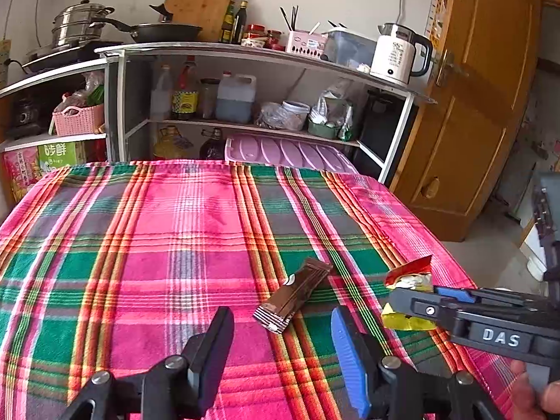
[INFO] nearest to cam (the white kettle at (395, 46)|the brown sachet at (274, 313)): the brown sachet
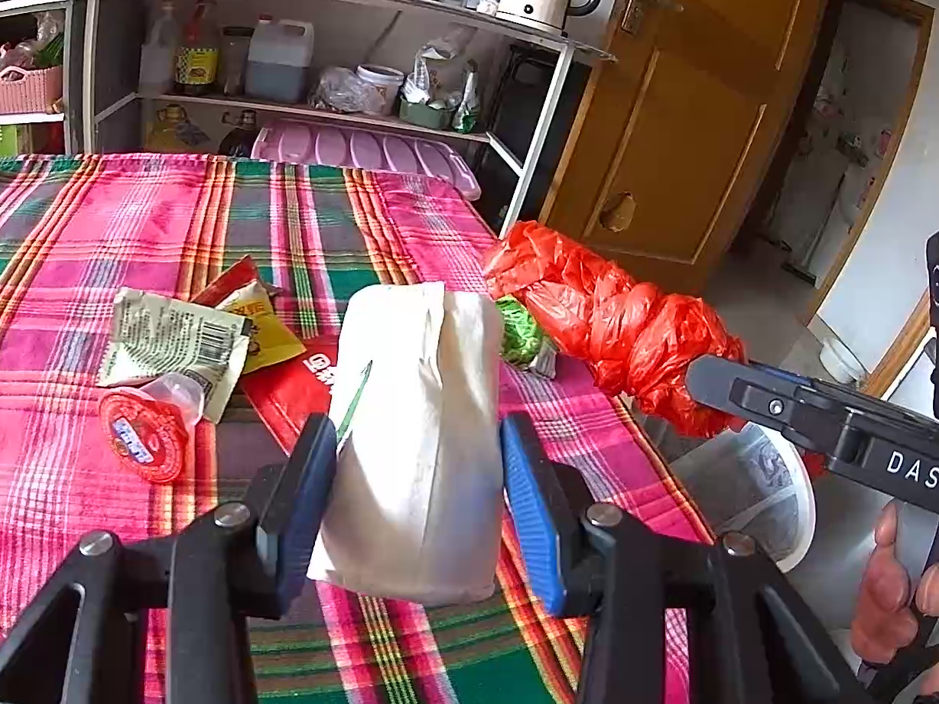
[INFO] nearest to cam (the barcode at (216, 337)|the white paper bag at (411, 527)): the white paper bag
